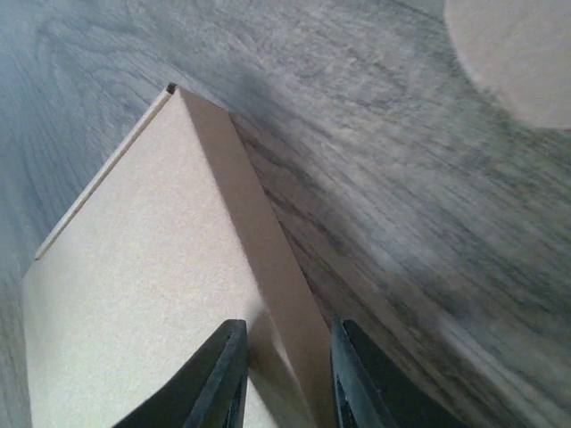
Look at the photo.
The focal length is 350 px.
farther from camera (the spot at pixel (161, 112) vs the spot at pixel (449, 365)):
the spot at pixel (161, 112)
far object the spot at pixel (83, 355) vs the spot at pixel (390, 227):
the spot at pixel (83, 355)
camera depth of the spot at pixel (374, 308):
10.8 centimetres
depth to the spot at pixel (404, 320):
10.2 centimetres
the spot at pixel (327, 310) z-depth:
11.7 centimetres
